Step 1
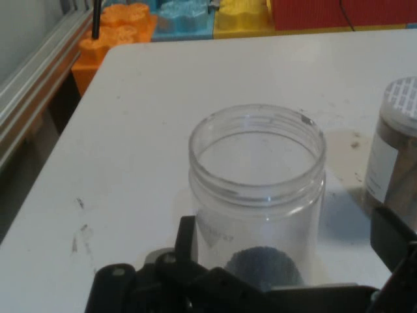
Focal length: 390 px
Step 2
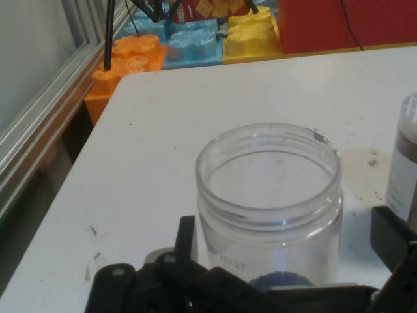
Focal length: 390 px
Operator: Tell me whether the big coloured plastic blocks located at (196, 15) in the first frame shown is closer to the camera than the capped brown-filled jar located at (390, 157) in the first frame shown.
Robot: no
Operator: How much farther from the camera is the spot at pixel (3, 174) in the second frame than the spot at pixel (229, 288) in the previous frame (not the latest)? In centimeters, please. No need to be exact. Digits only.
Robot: 45
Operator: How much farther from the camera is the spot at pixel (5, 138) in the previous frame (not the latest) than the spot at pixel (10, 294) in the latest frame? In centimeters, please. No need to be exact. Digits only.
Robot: 26
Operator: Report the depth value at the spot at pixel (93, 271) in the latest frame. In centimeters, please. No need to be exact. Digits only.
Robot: 35
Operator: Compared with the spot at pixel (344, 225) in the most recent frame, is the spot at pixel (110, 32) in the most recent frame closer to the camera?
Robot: no
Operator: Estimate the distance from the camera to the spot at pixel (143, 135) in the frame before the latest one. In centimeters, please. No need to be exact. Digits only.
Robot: 47
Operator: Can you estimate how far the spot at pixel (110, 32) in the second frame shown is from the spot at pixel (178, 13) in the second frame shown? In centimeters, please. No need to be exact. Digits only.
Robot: 26
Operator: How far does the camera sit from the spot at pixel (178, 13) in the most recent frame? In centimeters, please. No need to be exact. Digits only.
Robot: 101
